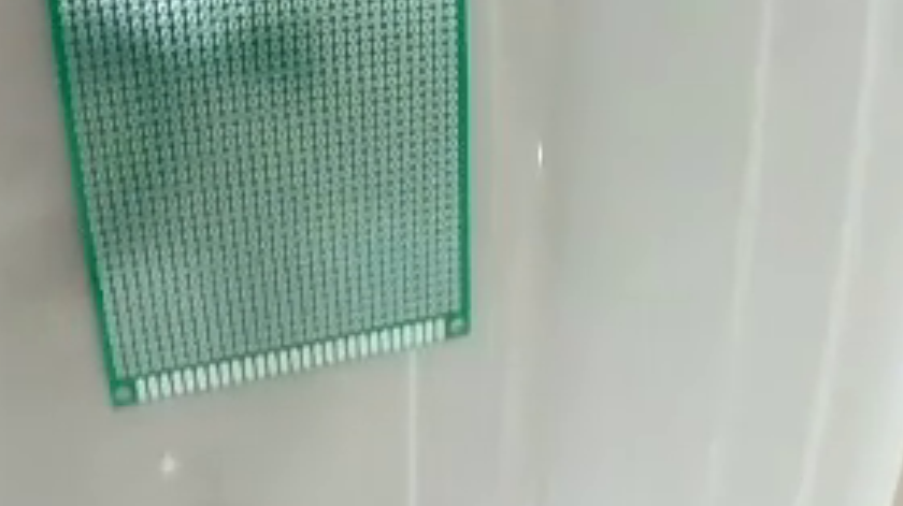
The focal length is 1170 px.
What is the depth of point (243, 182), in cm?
23.5
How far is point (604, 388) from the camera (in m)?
0.254
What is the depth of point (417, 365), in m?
0.267
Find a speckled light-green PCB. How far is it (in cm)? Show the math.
Position in the image: (253, 82)
Edges: (62, 109), (469, 64)
Span in pixels = sqrt((469 - 62)^2 + (109 - 64)^2) = 409 px
True span: about 8.3 cm
Depth = focal length * true span / span in pixels = 1170 * 8.3 / 409 = 23.7 cm
